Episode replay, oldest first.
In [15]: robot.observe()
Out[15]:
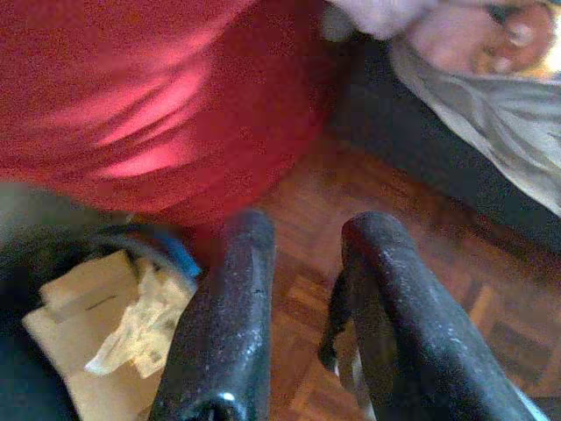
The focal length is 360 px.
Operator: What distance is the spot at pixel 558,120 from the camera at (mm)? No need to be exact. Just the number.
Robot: 373
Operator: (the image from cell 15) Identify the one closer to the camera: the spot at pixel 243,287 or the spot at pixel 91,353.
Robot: spot at pixel 243,287
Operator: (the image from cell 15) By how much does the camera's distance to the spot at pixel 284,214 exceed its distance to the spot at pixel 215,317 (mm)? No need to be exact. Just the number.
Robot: 608
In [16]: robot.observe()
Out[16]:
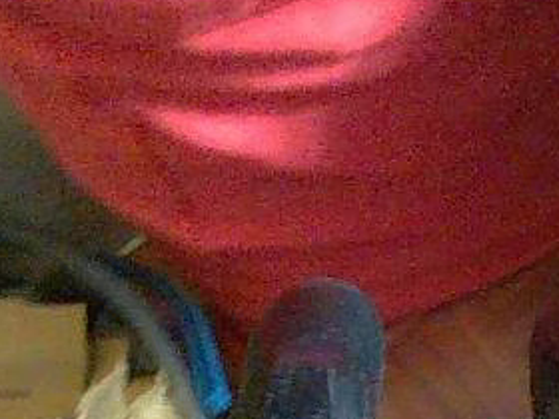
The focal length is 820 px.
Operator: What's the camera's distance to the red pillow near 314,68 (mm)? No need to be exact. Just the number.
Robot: 300
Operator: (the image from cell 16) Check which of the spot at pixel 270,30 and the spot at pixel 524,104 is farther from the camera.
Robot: spot at pixel 524,104
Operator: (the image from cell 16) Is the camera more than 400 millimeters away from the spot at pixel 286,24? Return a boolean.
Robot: False
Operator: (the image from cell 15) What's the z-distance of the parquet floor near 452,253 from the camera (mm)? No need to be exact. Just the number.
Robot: 677
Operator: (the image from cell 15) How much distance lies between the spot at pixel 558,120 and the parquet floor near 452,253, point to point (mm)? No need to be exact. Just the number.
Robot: 354
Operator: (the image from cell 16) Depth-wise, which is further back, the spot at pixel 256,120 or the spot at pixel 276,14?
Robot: spot at pixel 256,120
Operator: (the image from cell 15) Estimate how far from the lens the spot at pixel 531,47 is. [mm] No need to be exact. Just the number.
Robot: 266
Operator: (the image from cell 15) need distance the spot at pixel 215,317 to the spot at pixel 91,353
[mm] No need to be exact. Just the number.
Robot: 514
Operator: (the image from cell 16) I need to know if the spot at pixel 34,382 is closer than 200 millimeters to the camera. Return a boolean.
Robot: False
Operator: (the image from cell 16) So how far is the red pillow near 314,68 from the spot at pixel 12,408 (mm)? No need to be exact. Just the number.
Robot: 323
